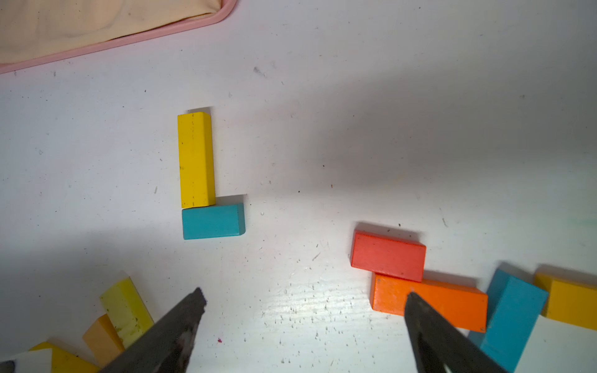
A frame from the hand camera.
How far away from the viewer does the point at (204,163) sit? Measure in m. 0.210m.
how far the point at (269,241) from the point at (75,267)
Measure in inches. 9.3in.
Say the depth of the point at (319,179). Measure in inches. 8.2in.
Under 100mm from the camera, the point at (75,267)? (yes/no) No.
